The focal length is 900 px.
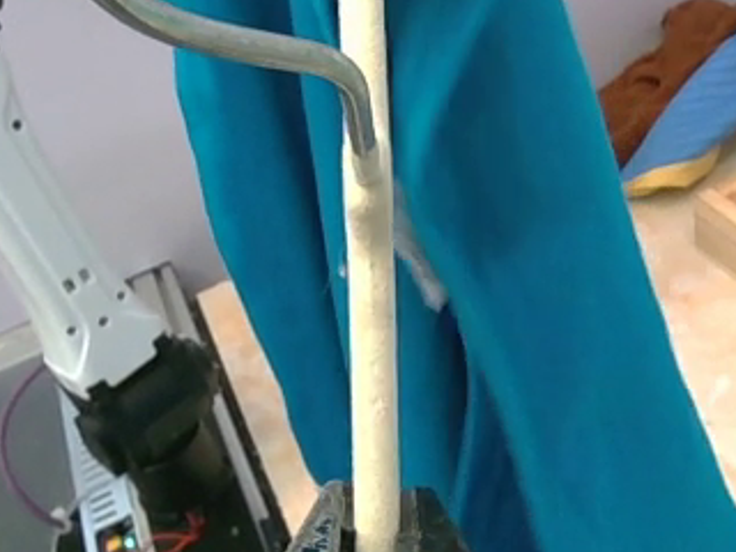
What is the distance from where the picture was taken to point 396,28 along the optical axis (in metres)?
0.155

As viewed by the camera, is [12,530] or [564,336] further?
[12,530]

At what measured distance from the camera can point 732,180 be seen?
2.298 feet

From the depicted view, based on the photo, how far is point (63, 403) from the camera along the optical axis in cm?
77.2

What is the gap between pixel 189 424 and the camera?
0.577m

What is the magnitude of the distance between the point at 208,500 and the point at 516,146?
0.504 metres

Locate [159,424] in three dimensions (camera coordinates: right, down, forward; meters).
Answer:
(-0.127, 0.091, 0.550)

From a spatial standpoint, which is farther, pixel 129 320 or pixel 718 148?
pixel 718 148

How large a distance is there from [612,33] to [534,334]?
81.7 cm

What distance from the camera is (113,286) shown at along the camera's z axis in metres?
0.518

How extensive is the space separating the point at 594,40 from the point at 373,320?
86.8 cm

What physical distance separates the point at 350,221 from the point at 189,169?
2.476 ft

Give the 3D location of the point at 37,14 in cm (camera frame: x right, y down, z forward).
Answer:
(-26.1, -20.5, 75.3)

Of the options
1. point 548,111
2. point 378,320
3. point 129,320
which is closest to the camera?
point 378,320

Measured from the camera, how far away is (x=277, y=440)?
681 mm

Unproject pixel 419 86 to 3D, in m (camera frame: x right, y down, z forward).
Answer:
(0.009, -0.031, 0.154)

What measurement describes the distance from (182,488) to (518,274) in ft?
1.552

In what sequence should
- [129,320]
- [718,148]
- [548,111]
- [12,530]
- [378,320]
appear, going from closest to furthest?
[378,320]
[548,111]
[129,320]
[12,530]
[718,148]

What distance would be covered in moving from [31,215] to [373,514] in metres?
0.403

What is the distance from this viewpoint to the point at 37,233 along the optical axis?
1.571 ft

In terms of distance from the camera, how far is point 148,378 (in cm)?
54.2

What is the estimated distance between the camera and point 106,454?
54.9cm

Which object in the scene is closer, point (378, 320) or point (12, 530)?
point (378, 320)
